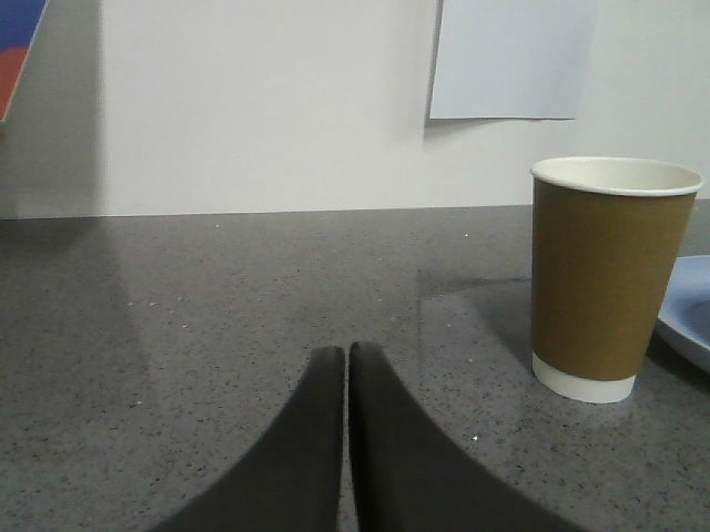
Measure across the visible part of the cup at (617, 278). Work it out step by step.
Physical span: about 14.6 cm
Opposite edges: (617, 159), (617, 400)
Apparent span = 400 - 159 = 241 px
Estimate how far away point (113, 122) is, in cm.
64.3
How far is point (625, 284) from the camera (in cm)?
28.8
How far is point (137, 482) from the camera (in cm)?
25.9
